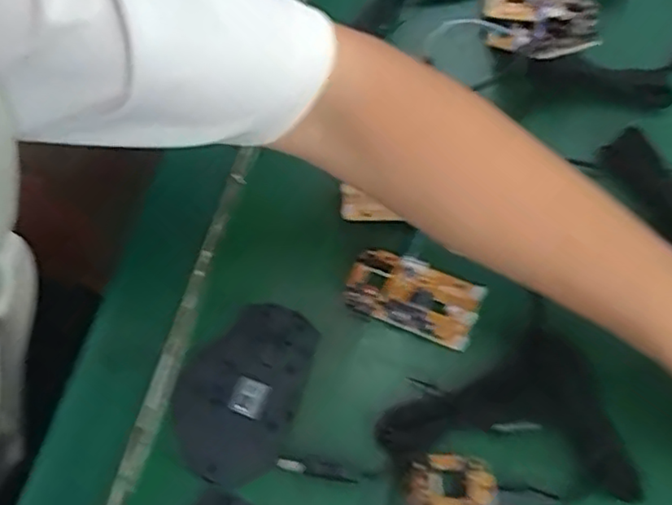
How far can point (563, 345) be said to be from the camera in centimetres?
37.5

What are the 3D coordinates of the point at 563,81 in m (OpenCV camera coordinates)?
(0.169, -0.127, 0.473)

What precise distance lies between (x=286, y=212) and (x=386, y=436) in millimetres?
163

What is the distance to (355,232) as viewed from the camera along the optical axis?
0.417 meters

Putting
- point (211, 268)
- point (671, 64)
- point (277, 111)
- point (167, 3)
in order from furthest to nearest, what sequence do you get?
point (671, 64) → point (211, 268) → point (277, 111) → point (167, 3)

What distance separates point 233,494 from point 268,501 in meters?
0.021

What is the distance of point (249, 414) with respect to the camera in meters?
0.364

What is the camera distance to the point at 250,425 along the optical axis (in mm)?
368

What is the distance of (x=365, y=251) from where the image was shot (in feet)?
1.346

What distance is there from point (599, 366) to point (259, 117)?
0.245m

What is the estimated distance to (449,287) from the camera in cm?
39.9

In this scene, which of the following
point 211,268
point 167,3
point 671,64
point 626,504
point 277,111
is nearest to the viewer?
point 167,3

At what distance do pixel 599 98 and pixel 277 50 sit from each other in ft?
0.943

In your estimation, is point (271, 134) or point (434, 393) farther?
point (434, 393)

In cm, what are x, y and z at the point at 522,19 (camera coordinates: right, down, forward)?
(14.0, -17.5, 47.7)

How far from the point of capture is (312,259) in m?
0.414

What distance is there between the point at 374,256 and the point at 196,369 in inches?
5.30

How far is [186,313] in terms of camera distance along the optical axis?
0.399 meters

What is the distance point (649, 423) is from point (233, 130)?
0.915 feet

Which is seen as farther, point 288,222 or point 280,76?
point 288,222

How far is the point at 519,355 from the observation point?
14.70 inches

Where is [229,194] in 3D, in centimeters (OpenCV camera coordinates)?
(-7.5, -4.1, 43.4)
